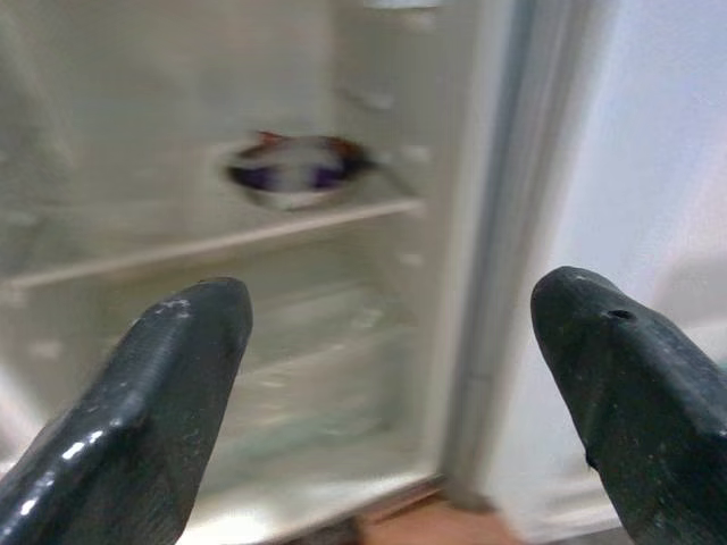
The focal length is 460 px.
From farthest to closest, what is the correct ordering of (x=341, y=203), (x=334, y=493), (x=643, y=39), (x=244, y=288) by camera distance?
(x=334, y=493)
(x=341, y=203)
(x=643, y=39)
(x=244, y=288)

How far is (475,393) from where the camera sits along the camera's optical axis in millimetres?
509

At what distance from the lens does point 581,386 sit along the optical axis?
0.269 ft

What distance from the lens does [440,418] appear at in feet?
1.986

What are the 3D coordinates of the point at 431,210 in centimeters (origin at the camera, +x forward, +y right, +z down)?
(47.4, 6.6, -6.3)

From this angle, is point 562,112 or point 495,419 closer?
point 562,112

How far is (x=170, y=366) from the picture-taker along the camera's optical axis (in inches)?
2.51

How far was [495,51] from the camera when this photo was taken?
0.329m

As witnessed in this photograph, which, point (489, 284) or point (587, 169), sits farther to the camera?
point (489, 284)

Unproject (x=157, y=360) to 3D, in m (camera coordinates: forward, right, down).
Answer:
(0.063, -0.029, 0.012)

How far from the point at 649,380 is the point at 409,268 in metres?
0.496

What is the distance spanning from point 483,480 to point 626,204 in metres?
0.444

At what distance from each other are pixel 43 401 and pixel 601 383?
46.5 centimetres

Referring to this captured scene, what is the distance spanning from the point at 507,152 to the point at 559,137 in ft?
0.145

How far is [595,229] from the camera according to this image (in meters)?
0.325

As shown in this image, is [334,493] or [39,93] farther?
[334,493]

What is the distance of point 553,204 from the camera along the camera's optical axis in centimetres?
35.1

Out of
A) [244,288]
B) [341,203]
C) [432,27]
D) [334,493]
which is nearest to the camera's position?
[244,288]

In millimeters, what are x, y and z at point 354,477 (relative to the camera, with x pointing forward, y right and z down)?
(666, -17, 297)

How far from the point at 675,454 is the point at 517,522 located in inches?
22.82

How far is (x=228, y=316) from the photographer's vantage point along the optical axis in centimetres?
8.6

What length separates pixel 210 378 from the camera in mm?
77

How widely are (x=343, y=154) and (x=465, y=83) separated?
0.596 feet
